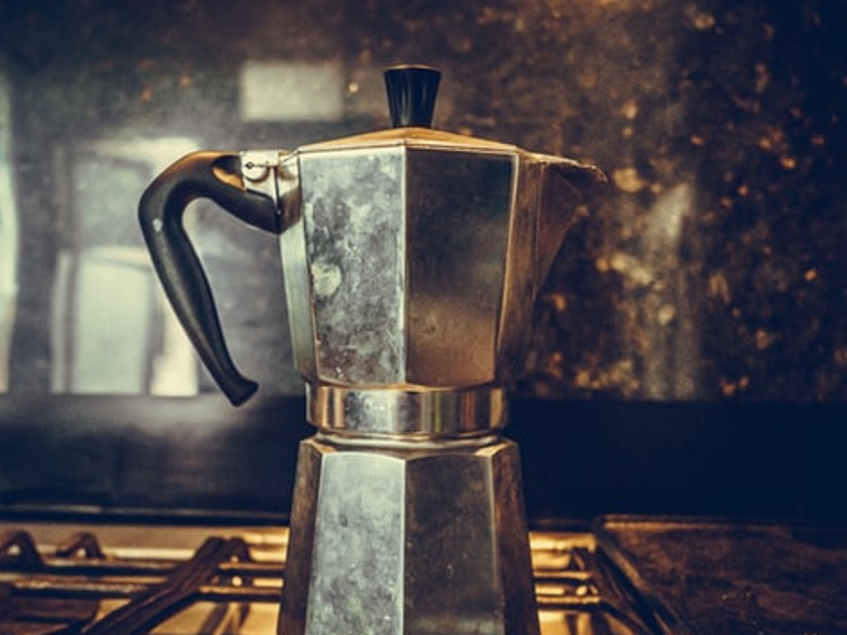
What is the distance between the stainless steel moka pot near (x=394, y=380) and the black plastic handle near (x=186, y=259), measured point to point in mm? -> I'd say 93 mm.
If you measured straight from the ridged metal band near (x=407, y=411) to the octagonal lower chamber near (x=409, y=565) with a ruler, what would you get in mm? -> About 54 mm.
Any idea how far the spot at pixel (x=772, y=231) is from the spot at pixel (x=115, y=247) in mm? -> 338 mm
